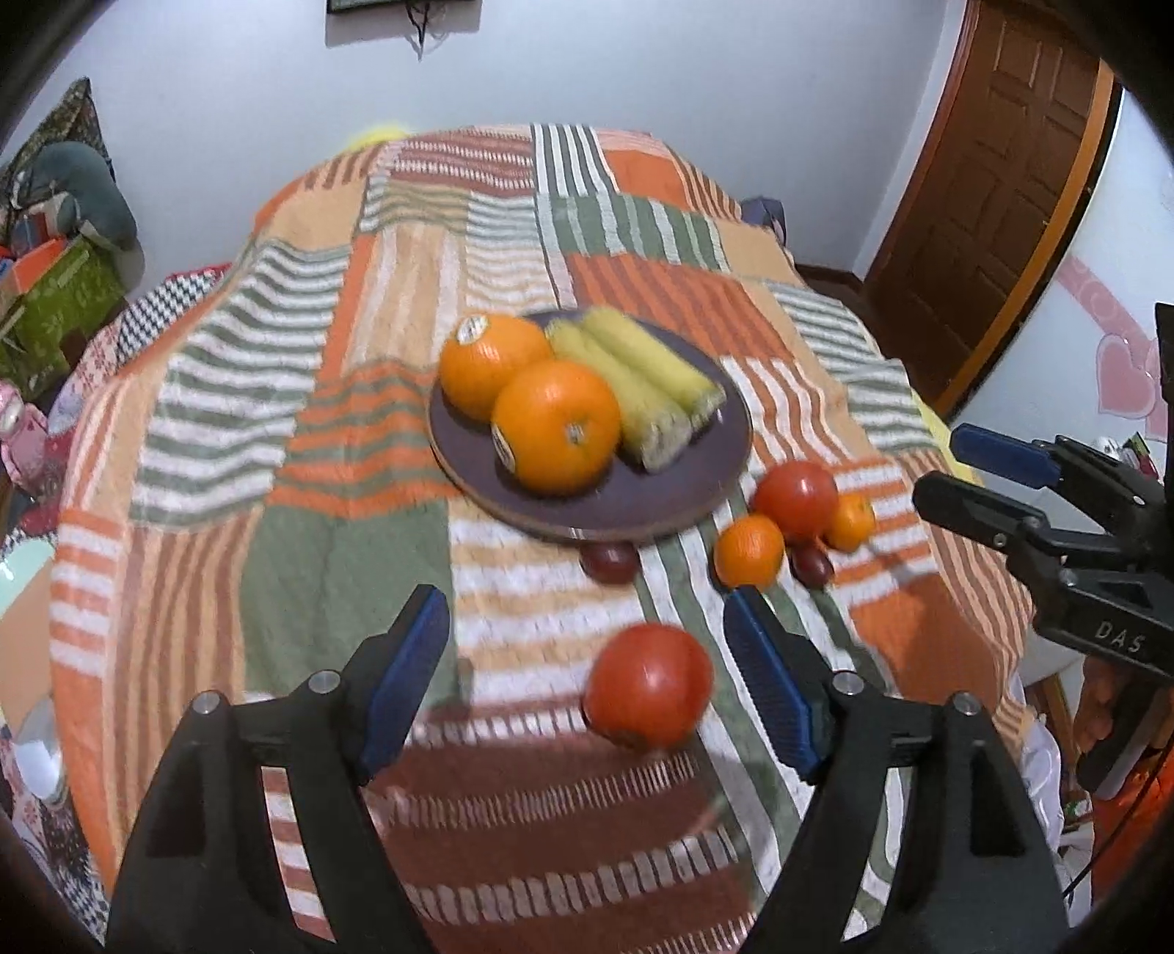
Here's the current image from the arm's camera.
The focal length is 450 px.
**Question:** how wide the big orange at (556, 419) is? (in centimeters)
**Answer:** 6.1 centimetres

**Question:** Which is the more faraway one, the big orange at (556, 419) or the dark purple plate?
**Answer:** the dark purple plate

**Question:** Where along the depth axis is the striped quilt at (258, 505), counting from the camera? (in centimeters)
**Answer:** 19.1 centimetres

